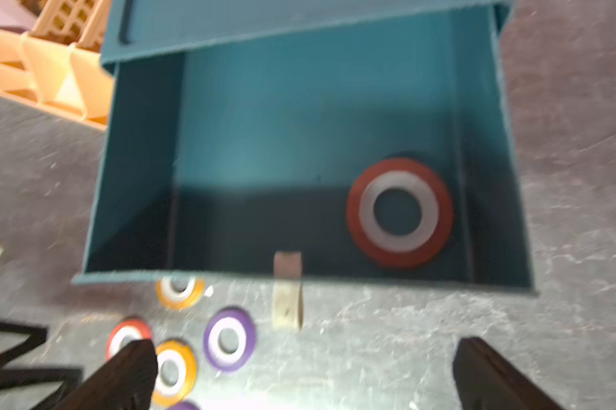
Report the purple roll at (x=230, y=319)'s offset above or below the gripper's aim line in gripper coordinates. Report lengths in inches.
down 7.3
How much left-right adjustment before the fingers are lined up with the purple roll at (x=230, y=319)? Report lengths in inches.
left 2.9
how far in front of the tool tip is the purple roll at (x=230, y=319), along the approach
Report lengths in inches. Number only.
6.8
